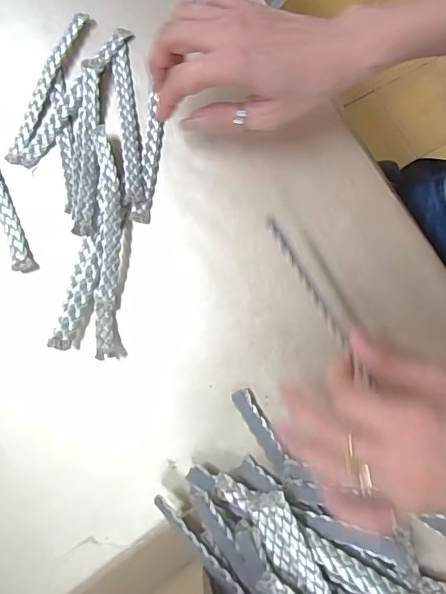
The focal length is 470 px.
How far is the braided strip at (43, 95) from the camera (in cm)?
37.5
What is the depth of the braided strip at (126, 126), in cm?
36.8
